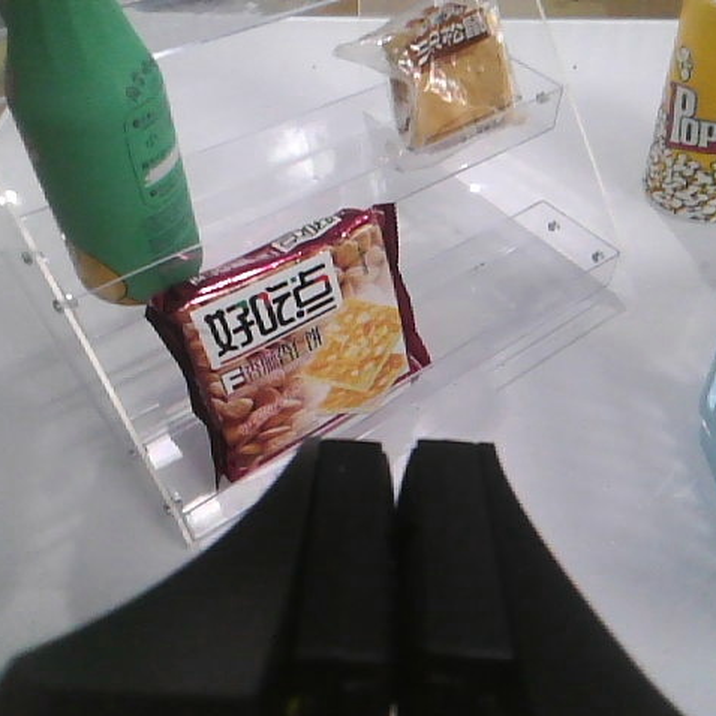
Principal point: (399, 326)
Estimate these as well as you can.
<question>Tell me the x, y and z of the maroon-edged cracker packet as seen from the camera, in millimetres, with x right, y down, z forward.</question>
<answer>[-58, 6, 390]</answer>
